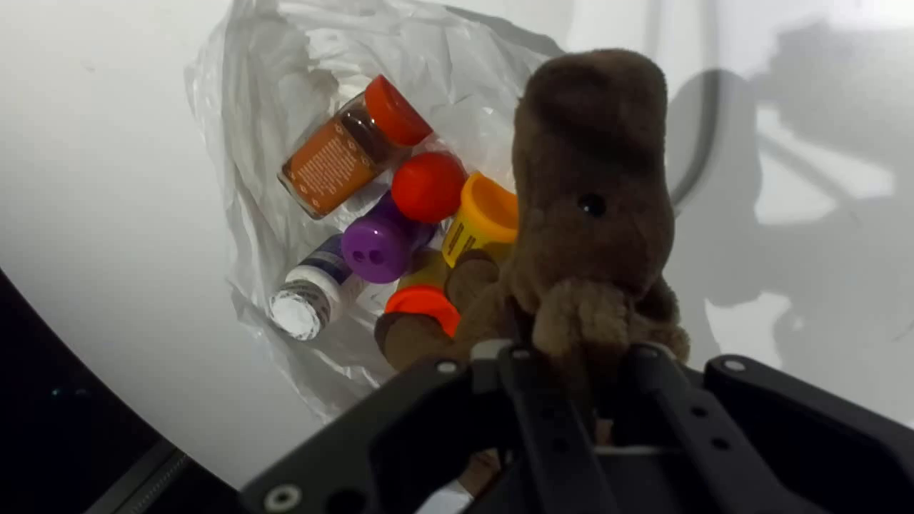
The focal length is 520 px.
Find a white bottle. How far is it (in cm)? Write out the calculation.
Position in the image: (322, 290)
Edges: (297, 266), (340, 315)
Apparent size = √((340 - 297)² + (315 - 266)²) = 65 px
True size ≈ 4.4 cm
Distance = focal length × true size / apparent size = 520 × 4.4 / 65 = 35.2 cm
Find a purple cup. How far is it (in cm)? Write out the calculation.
Position in the image: (382, 238)
Edges: (356, 220), (410, 261)
Apparent size = √((410 - 356)² + (261 - 220)²) = 68 px
True size ≈ 4.2 cm
Distance = focal length × true size / apparent size = 520 × 4.2 / 68 = 32.1 cm
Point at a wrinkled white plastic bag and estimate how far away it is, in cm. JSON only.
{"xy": [293, 54], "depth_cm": 30.2}
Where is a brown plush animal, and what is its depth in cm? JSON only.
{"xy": [579, 275], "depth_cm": 13.4}
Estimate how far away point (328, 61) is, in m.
0.304
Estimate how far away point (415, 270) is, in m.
0.338
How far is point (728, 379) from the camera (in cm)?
11.7
